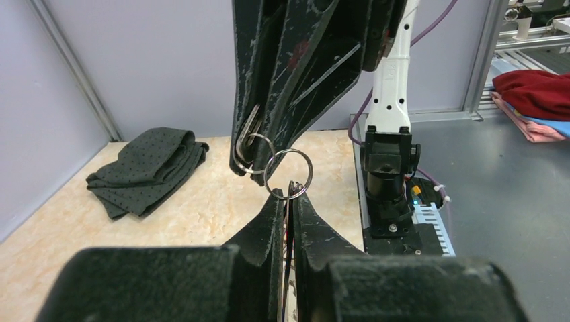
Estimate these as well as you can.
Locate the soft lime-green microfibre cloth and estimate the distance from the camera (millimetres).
not in frame
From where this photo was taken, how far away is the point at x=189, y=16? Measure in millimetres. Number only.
673
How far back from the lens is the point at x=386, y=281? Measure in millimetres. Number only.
32
